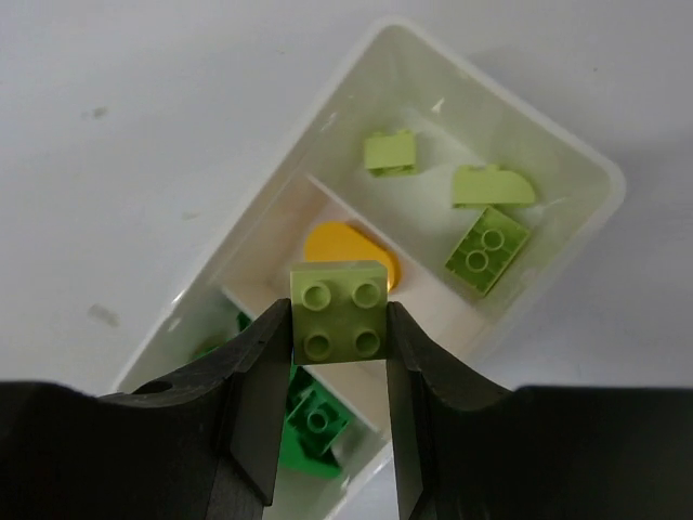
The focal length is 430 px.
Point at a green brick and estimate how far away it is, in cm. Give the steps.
Position in the image: (388, 154)
Edge pixels: (364, 154), (414, 152)
Apparent span = √((414 - 364)² + (154 - 152)²) = 50 px
Physical span ≈ 3.1 cm
Depth = focal length × physical span / apparent span = 430 × 3.1 / 50 = 26.7 cm
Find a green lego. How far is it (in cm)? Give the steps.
Position in the image: (489, 246)
Edge pixels: (464, 280), (509, 219)
Apparent span = √((509 - 464)² + (280 - 219)²) = 76 px
Physical span ≈ 4.6 cm
Depth = focal length × physical span / apparent span = 430 × 4.6 / 76 = 26.0 cm
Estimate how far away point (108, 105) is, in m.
0.345
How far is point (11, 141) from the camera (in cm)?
36.7
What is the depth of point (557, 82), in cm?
27.4
